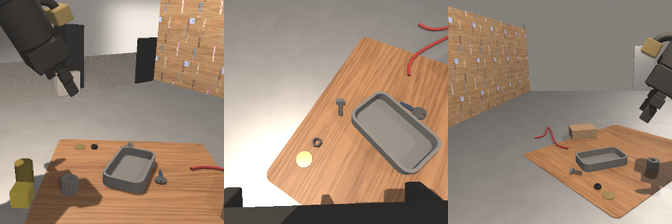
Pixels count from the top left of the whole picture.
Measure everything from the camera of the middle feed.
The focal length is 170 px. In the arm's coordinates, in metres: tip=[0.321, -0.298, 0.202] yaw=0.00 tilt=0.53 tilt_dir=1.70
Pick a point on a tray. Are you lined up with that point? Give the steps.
Tray: at (395, 132)
Where the gripper would land: (333, 199)
Error right in the picture ~ 0.098 m
Error up in the picture ~ 0.087 m
Picture right, in the arm's axes = (cos(yaw), sin(yaw)) = (cos(0.00), sin(0.00)) = (1.000, 0.000)
Picture up, in the arm's axes = (-sin(yaw), cos(yaw)) = (0.000, 1.000)
Move = error right * picture right + error up * picture up = 0.098 * (1.000, 0.000) + 0.087 * (0.000, 1.000) = (0.098, 0.087) m
Target = tip + move = (0.321, -0.298) + (0.098, 0.087) = (0.419, -0.211) m
Length of the move = sqrt(0.098**2 + 0.087**2) = 0.131 m
Lined up (within 0.02 m)? 0.131 >= 0.02, so no
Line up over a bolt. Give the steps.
Bolt: at (339, 104)
Where the gripper would land: (333, 199)
Error right in the picture ~ 0.018 m
Error up in the picture ~ 0.138 m
Picture right, in the arm's axes = (cos(yaw), sin(yaw)) = (cos(0.00), sin(0.00)) = (1.000, 0.000)
Picture up, in the arm's axes = (-sin(yaw), cos(yaw)) = (0.000, 1.000)
Move = error right * picture right + error up * picture up = 0.018 * (1.000, 0.000) + 0.138 * (0.000, 1.000) = (0.018, 0.138) m
Target = tip + move = (0.321, -0.298) + (0.018, 0.138) = (0.339, -0.160) m
Length of the move = sqrt(0.018**2 + 0.138**2) = 0.139 m
Lined up before moving (within 0.02 m)? 0.139 >= 0.02, so no
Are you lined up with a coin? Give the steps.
Coin: at (304, 159)
Where the gripper would land: (333, 199)
Error right in the picture ~ -0.039 m
Error up in the picture ~ 0.053 m
Picture right, in the arm's axes = (cos(yaw), sin(yaw)) = (cos(0.00), sin(0.00)) = (1.000, 0.000)
Picture up, in the arm's axes = (-sin(yaw), cos(yaw)) = (0.000, 1.000)
Move = error right * picture right + error up * picture up = -0.039 * (1.000, 0.000) + 0.053 * (0.000, 1.000) = (-0.039, 0.053) m
Target = tip + move = (0.321, -0.298) + (-0.039, 0.053) = (0.282, -0.245) m
Length of the move = sqrt((-0.039)**2 + 0.053**2) = 0.066 m
Lined up (within 0.02 m)? 0.066 >= 0.02, so no
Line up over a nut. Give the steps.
Nut: at (317, 139)
Where the gripper would land: (333, 199)
Error right in the picture ~ -0.021 m
Error up in the picture ~ 0.082 m
Picture right, in the arm's axes = (cos(yaw), sin(yaw)) = (cos(0.00), sin(0.00)) = (1.000, 0.000)
Picture up, in the arm's axes = (-sin(yaw), cos(yaw)) = (0.000, 1.000)
Move = error right * picture right + error up * picture up = -0.021 * (1.000, 0.000) + 0.082 * (0.000, 1.000) = (-0.021, 0.082) m
Target = tip + move = (0.321, -0.298) + (-0.021, 0.082) = (0.300, -0.216) m
Length of the move = sqrt((-0.021)**2 + 0.082**2) = 0.085 m
Lined up before moving (within 0.02 m)? 0.085 >= 0.02, so no
